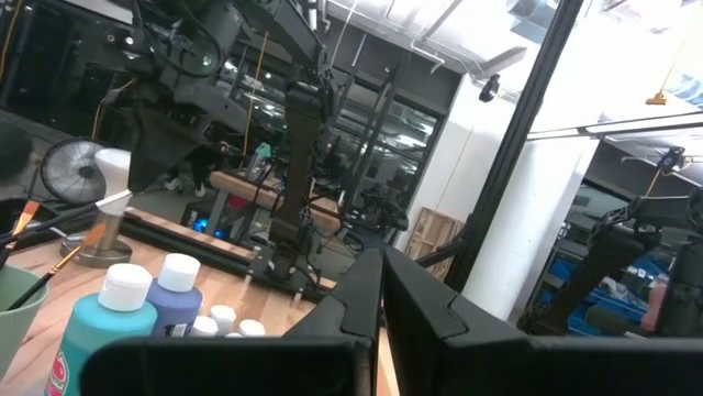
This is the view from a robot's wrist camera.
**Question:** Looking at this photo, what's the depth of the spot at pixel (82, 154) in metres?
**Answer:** 2.76 m

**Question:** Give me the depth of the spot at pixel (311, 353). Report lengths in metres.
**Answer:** 0.03 m

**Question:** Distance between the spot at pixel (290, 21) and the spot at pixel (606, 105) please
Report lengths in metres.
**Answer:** 3.75 m

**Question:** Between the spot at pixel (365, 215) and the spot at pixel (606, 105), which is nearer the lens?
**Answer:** The spot at pixel (365, 215)

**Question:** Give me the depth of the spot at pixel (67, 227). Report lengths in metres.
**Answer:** 0.59 m

